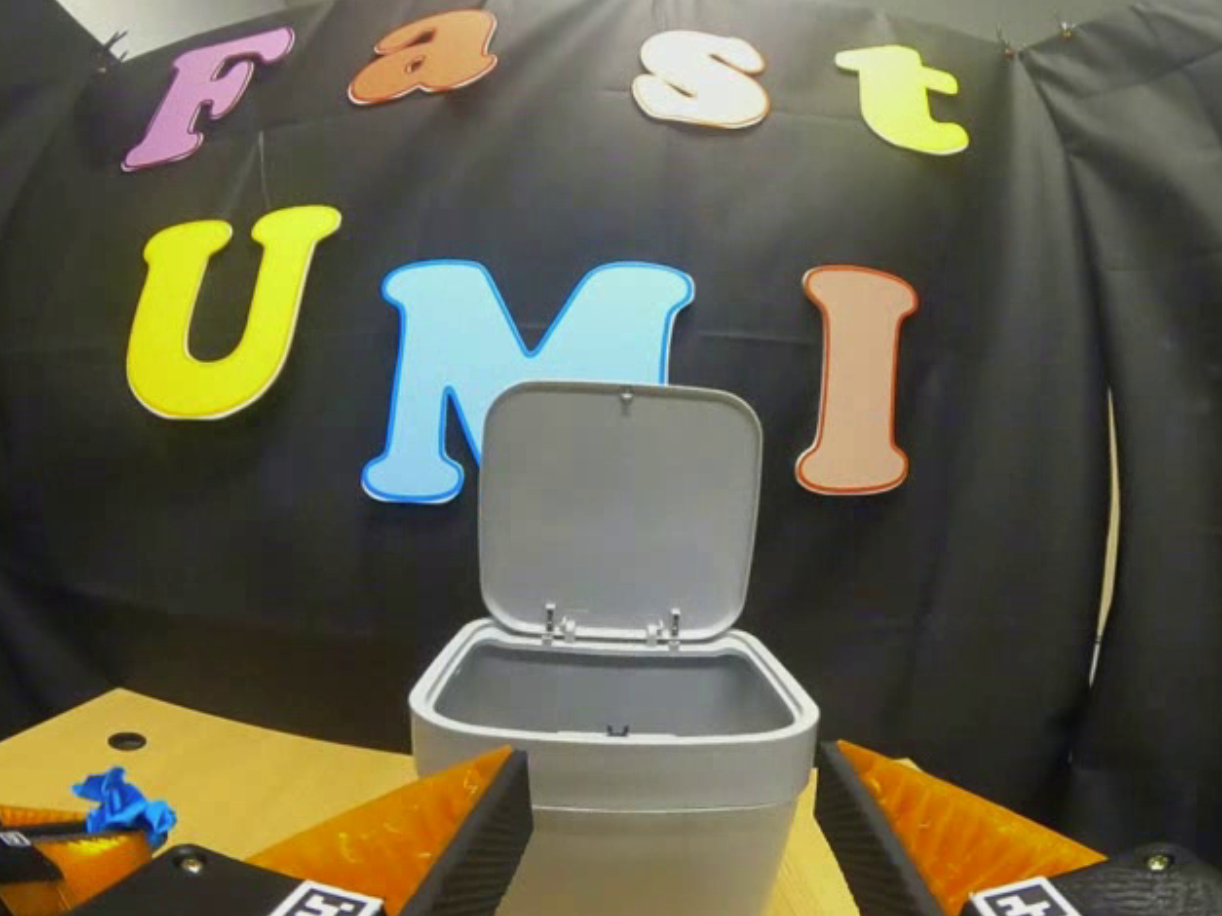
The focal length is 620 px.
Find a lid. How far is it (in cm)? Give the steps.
Pixel: (620, 501)
Endpoints: (478, 500), (754, 523)
Apparent size = sqrt((754 - 478)**2 + (523 - 500)**2) = 277 px
Real size ~ 19.5 cm
Distance = focal length * real size / apparent size = 620 * 19.5 / 277 = 43.6 cm
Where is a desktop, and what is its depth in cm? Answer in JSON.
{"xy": [238, 776], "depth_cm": 50.5}
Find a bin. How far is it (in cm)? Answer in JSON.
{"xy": [620, 825], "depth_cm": 25.8}
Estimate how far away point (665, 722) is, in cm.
45.9
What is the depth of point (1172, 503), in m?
0.567
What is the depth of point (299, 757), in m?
0.598
